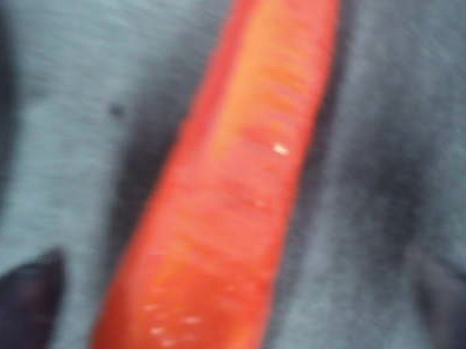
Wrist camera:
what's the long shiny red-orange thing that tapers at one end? looks like a carrot or pepper piece
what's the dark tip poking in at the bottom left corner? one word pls Gripper
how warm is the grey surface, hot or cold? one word Unknown
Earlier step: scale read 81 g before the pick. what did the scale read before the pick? 81 g
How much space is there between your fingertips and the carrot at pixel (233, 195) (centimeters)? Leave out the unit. 2.3
